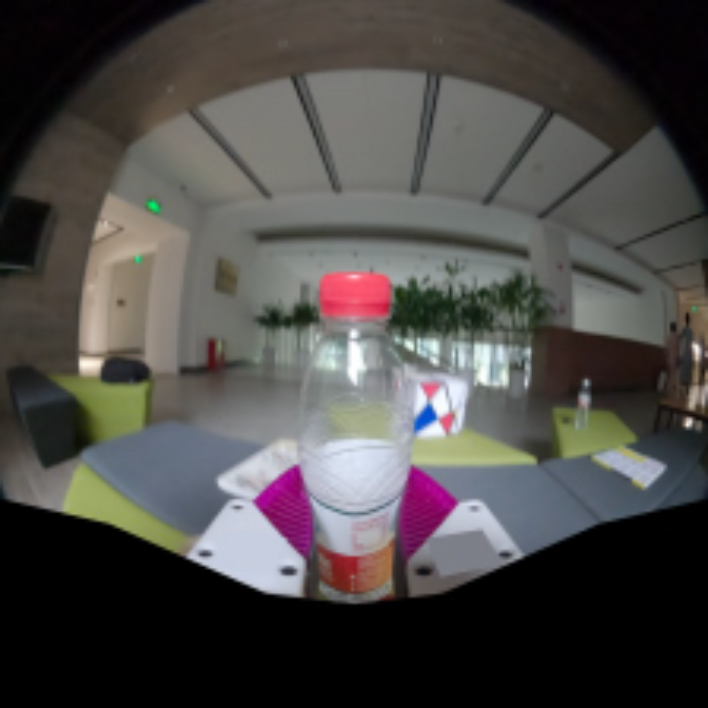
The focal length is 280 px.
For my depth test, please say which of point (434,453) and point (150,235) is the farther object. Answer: point (150,235)
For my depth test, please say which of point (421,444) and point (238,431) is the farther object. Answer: point (238,431)
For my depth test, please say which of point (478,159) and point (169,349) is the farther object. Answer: point (169,349)
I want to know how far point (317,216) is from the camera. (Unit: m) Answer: 4.80m
